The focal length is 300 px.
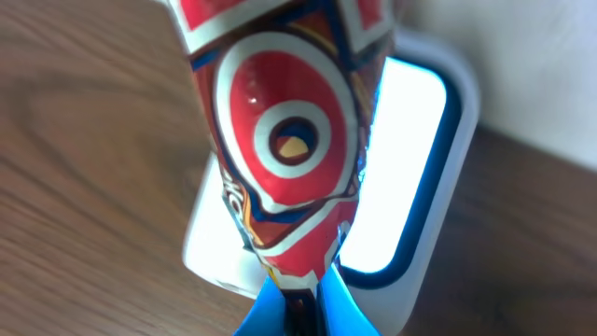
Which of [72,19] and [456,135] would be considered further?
[72,19]

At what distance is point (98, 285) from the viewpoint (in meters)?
0.162

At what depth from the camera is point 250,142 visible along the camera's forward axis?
54 millimetres

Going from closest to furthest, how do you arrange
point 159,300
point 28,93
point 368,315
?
point 368,315, point 159,300, point 28,93

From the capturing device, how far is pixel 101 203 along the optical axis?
174mm

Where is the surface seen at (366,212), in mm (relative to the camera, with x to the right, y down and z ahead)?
(25, 16, 106)

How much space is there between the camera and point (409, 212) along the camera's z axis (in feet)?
0.342

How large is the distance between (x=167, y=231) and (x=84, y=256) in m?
0.046

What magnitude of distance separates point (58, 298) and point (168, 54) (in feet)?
0.519

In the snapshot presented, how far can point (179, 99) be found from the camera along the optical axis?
19.6 cm

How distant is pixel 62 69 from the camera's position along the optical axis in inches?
7.77

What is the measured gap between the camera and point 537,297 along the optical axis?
0.174 m

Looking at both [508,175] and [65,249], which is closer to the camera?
[65,249]

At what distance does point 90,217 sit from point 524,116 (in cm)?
26.7

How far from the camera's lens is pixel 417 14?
20.3 centimetres

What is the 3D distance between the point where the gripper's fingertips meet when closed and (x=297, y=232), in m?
0.040

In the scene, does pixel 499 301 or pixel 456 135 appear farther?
pixel 499 301

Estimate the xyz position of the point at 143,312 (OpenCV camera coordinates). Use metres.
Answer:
(-0.081, 0.077, 0.159)

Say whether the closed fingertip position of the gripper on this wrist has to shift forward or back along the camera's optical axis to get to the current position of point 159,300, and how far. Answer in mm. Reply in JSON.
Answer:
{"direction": "forward", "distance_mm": 67}

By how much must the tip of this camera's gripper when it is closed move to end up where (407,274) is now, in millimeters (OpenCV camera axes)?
(39, 3, 9)

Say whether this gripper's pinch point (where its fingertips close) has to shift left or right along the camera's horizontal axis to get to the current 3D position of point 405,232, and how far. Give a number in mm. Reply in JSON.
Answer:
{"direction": "right", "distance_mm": 38}

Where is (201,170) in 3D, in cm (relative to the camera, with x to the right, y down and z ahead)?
(-5.7, 0.2, 18.3)

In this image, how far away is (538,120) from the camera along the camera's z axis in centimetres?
18.4

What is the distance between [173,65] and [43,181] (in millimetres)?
104

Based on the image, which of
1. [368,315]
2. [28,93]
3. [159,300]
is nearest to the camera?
[368,315]

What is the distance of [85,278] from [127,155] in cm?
7.2
